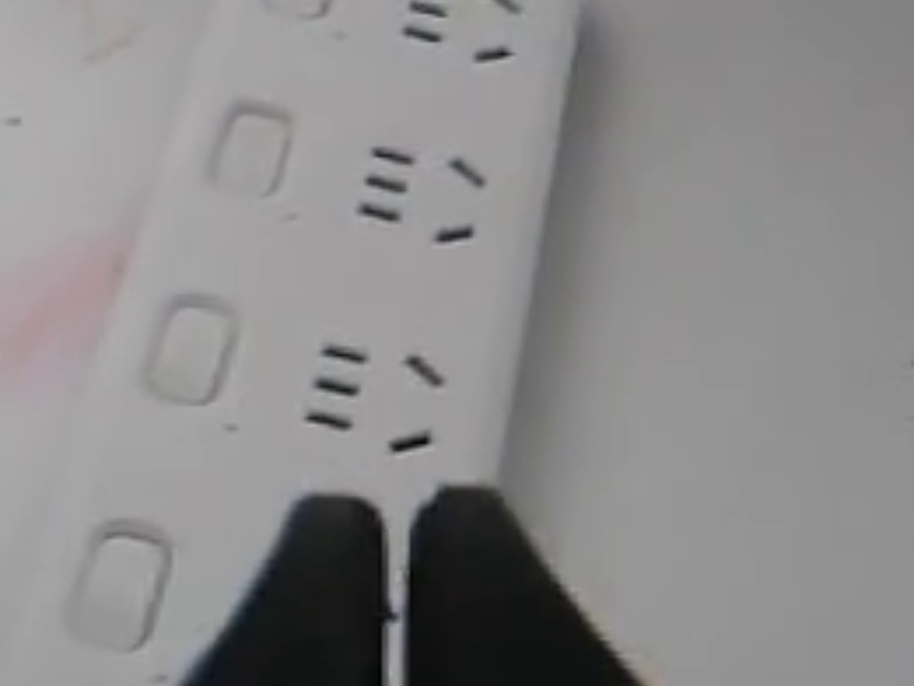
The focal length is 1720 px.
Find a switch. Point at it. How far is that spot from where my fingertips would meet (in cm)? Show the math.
Where the fingertips would meet: pixel (410, 685), depth ≈ 12.0 cm
Switch: pixel (117, 600), depth ≈ 25.6 cm
Forward = object depth - fingertip depth = 25.6 - 12.0 = 13.6 cm
Right of the fingertips ≈ -4.2 cm
Down from the fingertips ≈ 2.4 cm
Total distance = sqrt(forward^2 + right^2 + down^2) = sqrt(13.6^2 + (-4.2)^2 + 2.4^2) = 14.4 cm
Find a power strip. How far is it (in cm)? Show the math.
Location: (316, 313)
Opposite edges: (107, 330), (499, 461)
Size in the image = sqrt((499 - 107)^2 + (461 - 330)^2) = 413 px
Actual size ≈ 6.8 cm
Depth = focal length * actual size / size in the image = 1720 * 6.8 / 413 = 28.3 cm
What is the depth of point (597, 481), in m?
0.318
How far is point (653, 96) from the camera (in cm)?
36.6
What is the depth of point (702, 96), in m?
0.369
